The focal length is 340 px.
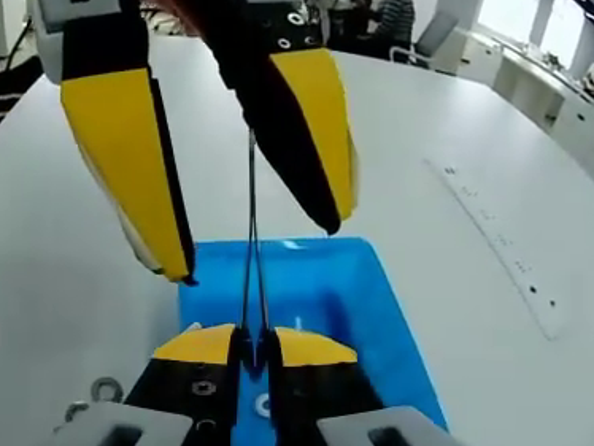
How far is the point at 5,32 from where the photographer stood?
1780mm

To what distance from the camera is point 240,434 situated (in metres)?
0.161

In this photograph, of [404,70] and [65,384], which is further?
[404,70]

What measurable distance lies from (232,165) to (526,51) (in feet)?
18.477

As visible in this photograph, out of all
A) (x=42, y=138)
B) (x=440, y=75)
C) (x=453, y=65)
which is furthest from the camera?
(x=453, y=65)

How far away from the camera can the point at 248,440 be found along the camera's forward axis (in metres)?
0.159

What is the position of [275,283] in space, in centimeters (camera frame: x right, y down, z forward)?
(-1.4, 4.1, 22.3)

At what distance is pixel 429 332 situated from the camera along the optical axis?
0.239 m

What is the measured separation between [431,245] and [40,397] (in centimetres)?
33.9

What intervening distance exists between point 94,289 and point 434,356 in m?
0.248

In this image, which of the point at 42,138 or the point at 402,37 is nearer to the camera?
the point at 42,138

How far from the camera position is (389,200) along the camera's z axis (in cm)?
34.8

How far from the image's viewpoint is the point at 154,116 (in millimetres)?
64

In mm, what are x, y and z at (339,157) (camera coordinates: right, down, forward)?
(11, -17, 85)

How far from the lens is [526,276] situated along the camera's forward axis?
1.002 feet

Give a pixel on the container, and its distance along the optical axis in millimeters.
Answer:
[343,289], 236 millimeters

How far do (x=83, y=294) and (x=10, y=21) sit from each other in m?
3.472

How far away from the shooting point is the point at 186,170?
30.9 cm
